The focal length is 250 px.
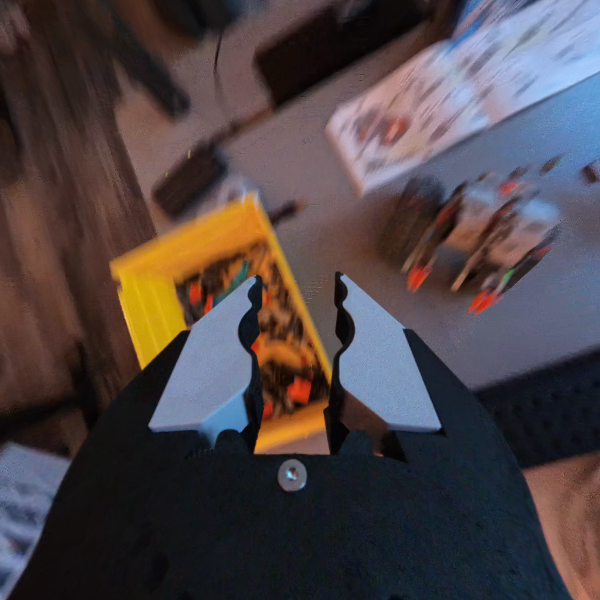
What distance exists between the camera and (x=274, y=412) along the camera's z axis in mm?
364

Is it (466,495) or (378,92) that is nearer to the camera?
(466,495)

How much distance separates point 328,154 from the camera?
14.97 inches

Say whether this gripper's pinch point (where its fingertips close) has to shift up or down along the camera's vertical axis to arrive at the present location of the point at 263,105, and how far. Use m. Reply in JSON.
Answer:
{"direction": "up", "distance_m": 0.300}

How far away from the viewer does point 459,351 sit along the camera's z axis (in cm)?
33.3

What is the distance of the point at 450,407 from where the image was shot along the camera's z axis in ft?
0.22

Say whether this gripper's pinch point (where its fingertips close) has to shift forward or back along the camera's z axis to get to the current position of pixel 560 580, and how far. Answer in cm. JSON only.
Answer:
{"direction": "back", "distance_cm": 11.2}

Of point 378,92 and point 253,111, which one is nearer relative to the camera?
point 378,92

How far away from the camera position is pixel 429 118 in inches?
13.33

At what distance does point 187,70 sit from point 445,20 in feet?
1.32

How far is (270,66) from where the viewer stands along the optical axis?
0.41m

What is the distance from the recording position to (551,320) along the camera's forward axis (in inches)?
12.35

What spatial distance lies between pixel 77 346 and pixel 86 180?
88.2cm

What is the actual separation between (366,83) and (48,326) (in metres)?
1.80

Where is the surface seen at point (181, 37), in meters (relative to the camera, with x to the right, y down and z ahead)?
(-0.601, -1.336, 1.280)

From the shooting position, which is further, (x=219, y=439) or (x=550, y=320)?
(x=550, y=320)

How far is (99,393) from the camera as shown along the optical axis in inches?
49.92

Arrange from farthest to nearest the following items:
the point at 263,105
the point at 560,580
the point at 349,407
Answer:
the point at 263,105 > the point at 349,407 > the point at 560,580

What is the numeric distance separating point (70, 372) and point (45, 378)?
164 millimetres

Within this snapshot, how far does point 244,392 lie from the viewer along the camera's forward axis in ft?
0.23

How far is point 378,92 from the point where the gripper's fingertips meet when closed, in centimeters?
36.9

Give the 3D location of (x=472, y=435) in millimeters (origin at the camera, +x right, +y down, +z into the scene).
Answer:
(41, 33, 60)

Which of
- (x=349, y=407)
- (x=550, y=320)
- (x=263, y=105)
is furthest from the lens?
(x=263, y=105)

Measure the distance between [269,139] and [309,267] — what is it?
0.714ft

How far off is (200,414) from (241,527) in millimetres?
29

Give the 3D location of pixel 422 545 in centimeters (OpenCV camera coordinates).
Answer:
(2.0, 4.0, 4.1)

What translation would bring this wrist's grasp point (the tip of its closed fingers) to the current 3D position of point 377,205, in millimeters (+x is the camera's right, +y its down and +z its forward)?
(111, -121, 210)
